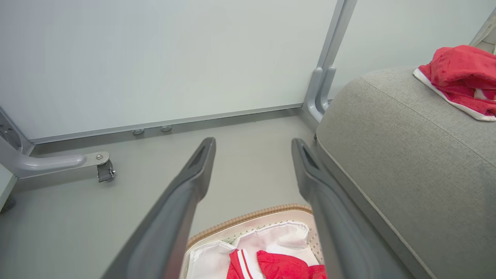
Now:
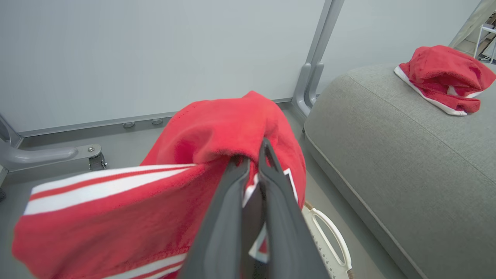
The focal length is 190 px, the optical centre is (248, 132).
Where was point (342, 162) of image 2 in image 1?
[359, 172]
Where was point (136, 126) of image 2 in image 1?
[145, 133]
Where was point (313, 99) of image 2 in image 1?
[325, 104]
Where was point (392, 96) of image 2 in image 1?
[413, 100]
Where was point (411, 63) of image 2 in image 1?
[432, 65]
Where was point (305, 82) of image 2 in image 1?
[317, 87]
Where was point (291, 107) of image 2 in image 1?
[302, 113]
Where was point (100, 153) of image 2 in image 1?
[109, 161]
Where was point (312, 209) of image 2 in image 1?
hidden
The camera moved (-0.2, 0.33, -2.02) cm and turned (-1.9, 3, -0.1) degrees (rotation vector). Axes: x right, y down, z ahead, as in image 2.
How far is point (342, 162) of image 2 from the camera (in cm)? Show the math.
In image 1: (359, 172)
Lens distortion: small
With the camera's turn undone = (359, 172) rotated by (1.9, -3, 0.1) degrees = (345, 165)
Disparity in x = 345 - 342 = 3 px, too small to triangulate
Depth by eye ≈ 49.2 cm
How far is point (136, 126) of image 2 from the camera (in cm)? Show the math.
In image 1: (145, 133)
Lens distortion: small
With the camera's turn undone = (145, 133) rotated by (1.9, -3, 0.1) degrees = (132, 126)
Disparity in x = 132 - 136 = -4 px, too small to triangulate
Depth by eye ≈ 69.4 cm
